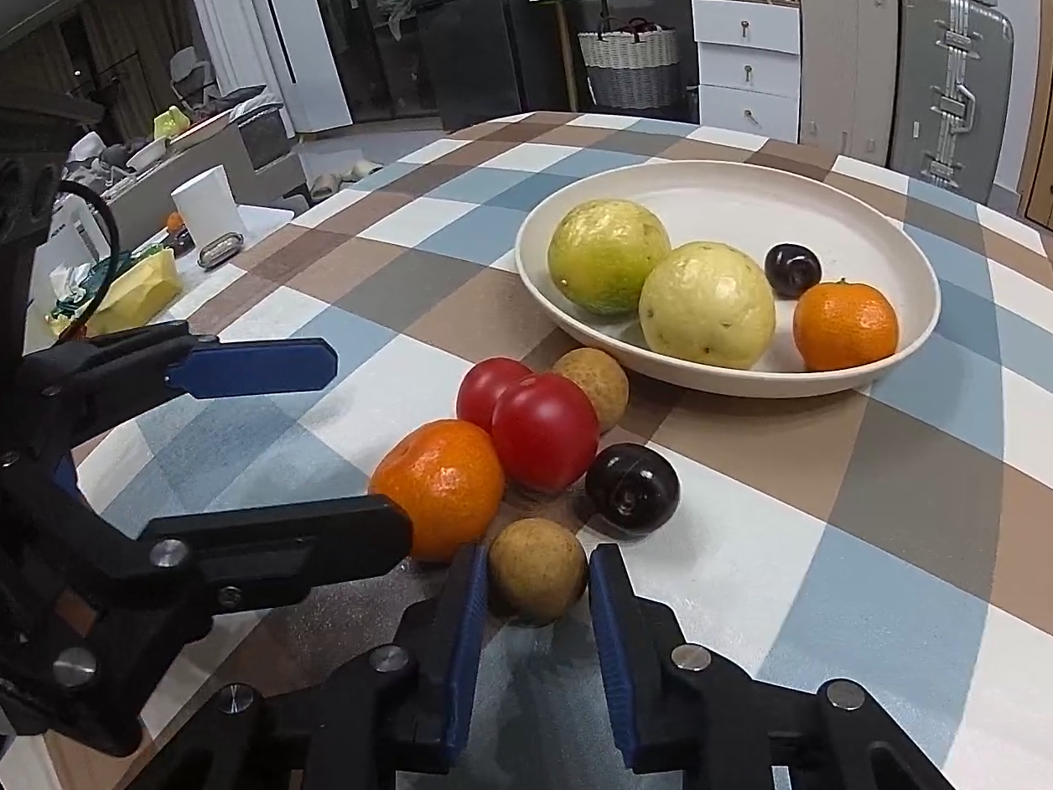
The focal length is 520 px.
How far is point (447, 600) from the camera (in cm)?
9.6
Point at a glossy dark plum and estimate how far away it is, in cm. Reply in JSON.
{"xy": [633, 485], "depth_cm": 13.4}
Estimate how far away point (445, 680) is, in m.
0.075
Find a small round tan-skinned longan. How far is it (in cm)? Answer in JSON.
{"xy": [538, 569], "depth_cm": 11.7}
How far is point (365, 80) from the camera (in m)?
2.010
